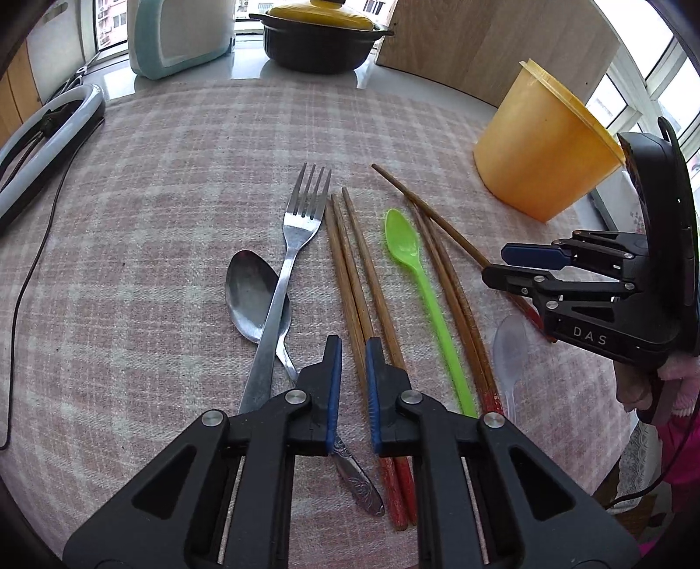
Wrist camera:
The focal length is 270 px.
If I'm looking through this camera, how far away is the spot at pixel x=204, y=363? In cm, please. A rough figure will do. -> approximately 12cm
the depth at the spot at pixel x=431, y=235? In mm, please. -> approximately 196mm
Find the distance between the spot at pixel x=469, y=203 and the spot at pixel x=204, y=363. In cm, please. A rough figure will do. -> approximately 24cm
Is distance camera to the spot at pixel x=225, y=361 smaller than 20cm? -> yes
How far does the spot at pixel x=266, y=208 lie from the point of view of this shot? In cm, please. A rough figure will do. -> approximately 17cm
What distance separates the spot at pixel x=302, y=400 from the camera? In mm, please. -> approximately 75mm
